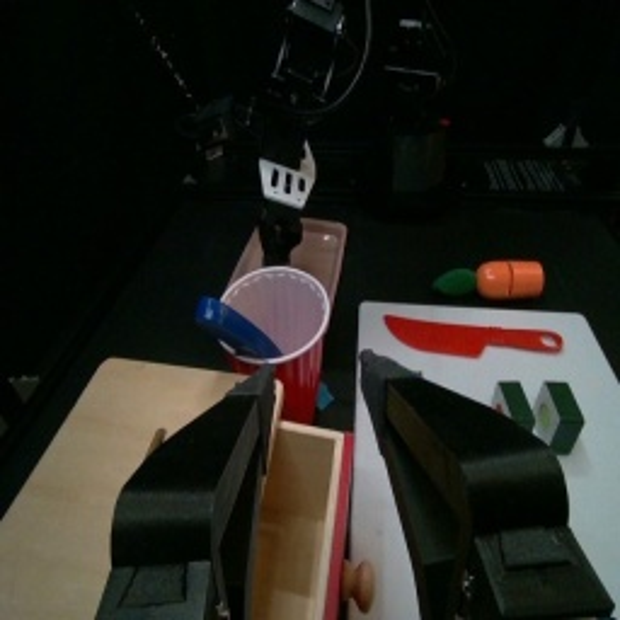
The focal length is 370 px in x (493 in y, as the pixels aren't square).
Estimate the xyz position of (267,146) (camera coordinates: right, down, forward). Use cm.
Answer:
(-4.8, -14.2, 41.4)

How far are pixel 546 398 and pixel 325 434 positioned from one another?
0.215 meters

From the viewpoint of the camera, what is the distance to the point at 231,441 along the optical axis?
0.089m

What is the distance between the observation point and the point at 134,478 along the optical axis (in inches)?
3.01

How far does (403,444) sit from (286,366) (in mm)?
164

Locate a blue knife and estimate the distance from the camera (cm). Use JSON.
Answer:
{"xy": [219, 323], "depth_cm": 23.6}

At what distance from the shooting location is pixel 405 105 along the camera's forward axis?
58.3 centimetres

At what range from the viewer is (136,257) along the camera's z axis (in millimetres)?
553

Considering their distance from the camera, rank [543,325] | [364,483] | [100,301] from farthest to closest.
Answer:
[100,301], [543,325], [364,483]

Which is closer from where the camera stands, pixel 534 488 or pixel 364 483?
pixel 534 488

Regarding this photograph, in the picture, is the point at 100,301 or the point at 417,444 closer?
the point at 417,444

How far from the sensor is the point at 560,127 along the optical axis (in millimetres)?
738

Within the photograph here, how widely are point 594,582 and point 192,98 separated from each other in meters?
0.795

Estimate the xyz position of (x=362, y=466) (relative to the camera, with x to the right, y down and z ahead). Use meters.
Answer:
(0.045, 0.099, 0.331)

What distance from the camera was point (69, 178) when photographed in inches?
17.37

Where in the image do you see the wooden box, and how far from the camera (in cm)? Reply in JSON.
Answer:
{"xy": [88, 485], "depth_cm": 21.3}

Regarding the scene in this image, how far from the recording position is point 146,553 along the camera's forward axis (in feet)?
0.226

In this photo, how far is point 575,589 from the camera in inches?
2.50

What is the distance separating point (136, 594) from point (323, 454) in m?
0.191
